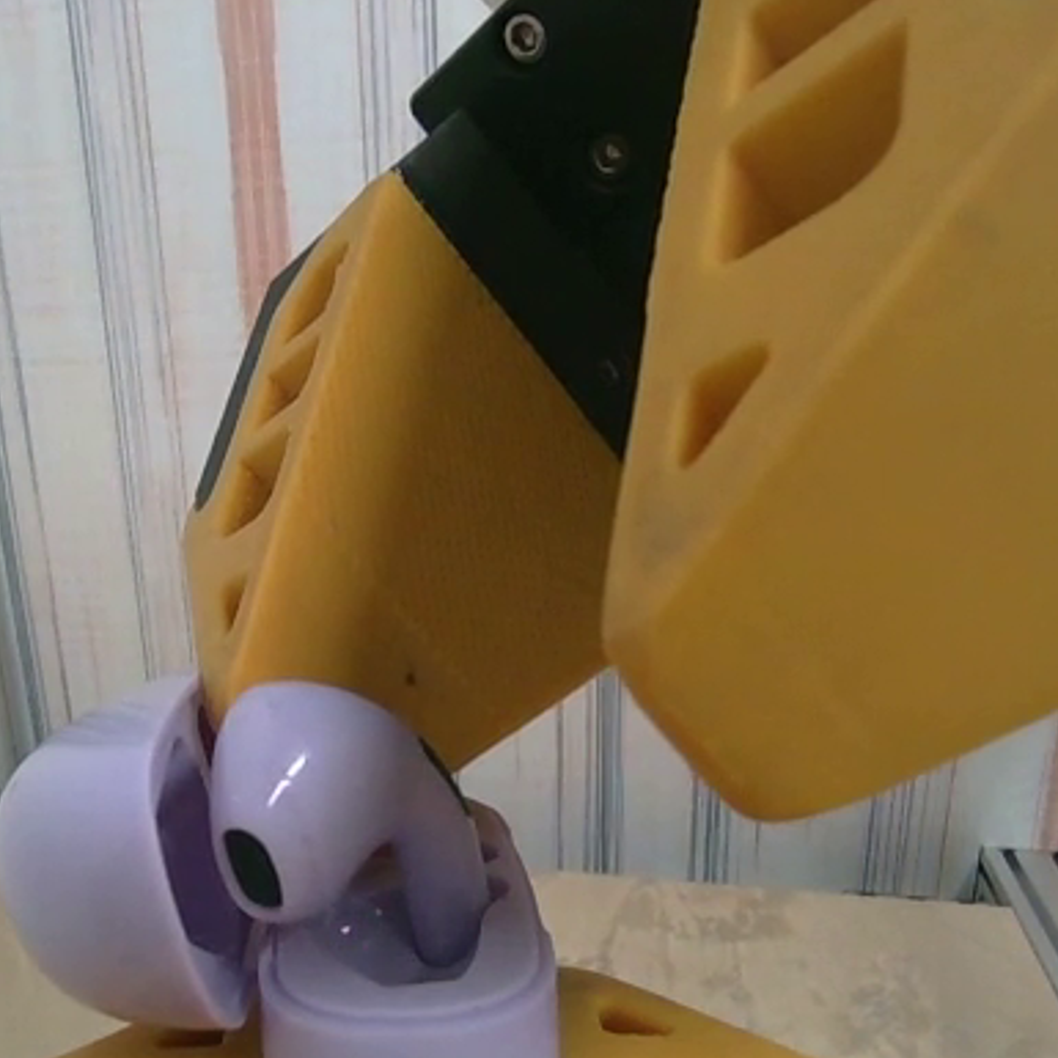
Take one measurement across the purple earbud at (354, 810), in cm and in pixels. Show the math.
Actual size ~ 1.3 cm
Opposite edges: (331, 901), (381, 707)
Apparent size = sqrt((381 - 331)**2 + (901 - 707)**2) = 200 px
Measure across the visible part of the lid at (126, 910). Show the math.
Actual size ~ 2.2 cm
Opposite edges: (84, 719), (151, 1022)
Apparent size = sqrt((151 - 84)**2 + (1022 - 719)**2) = 310 px
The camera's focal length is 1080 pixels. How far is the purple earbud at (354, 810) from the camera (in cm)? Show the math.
Distance from the camera = focal length * actual size / apparent size = 1080 * 1.3 / 200 = 7.0 cm
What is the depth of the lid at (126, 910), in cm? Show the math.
Distance from the camera = focal length * actual size / apparent size = 1080 * 2.2 / 310 = 7.7 cm
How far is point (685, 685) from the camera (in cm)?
5.1
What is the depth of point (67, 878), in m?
0.071
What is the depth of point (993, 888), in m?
0.683
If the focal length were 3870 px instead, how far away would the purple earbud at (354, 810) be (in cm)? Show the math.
Distance from the camera = focal length * actual size / apparent size = 3870 * 1.3 / 200 = 25.2 cm
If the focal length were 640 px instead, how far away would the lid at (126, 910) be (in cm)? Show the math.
Distance from the camera = focal length * actual size / apparent size = 640 * 2.2 / 310 = 4.5 cm
